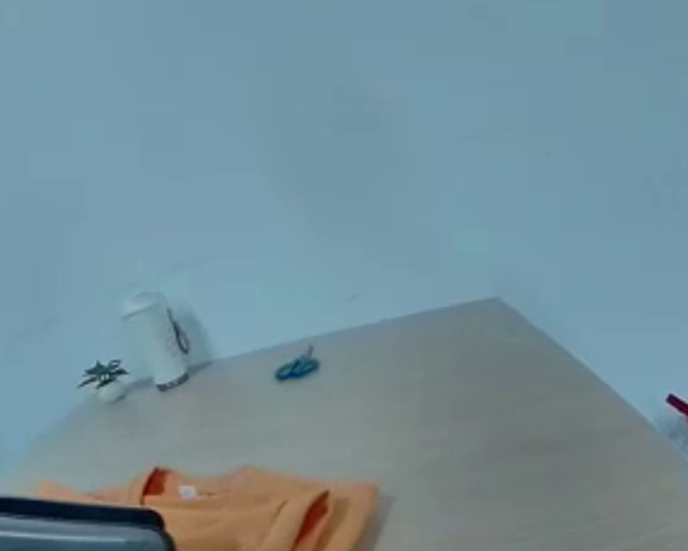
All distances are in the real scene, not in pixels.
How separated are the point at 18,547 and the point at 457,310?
0.672 metres

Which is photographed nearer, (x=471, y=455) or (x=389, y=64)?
(x=471, y=455)

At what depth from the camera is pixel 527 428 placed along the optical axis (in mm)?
282

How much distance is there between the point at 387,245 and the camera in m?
0.704

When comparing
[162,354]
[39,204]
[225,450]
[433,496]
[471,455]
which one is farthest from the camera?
[39,204]

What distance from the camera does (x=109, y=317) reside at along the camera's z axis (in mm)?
776

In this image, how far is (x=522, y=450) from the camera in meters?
0.256

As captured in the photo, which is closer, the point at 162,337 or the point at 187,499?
the point at 187,499

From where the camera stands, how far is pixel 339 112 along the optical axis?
67.6 cm

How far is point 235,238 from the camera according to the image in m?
0.725

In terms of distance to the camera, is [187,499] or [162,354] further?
[162,354]

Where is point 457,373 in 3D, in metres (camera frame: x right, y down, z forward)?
(0.139, 0.114, 0.422)

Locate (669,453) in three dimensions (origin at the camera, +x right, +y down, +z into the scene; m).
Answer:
(0.252, 0.116, 0.202)

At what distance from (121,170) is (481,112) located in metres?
0.707

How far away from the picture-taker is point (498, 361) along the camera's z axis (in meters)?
0.429

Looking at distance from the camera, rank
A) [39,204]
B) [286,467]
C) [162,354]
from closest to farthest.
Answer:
[286,467] → [162,354] → [39,204]

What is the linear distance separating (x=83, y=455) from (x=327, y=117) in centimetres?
70.8

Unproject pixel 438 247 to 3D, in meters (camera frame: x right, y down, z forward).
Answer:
(0.176, -0.056, 0.696)

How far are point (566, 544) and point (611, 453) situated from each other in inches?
3.96

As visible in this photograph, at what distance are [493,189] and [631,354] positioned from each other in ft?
1.552

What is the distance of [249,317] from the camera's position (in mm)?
746

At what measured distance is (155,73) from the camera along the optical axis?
2.249 ft

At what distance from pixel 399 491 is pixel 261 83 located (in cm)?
70.7
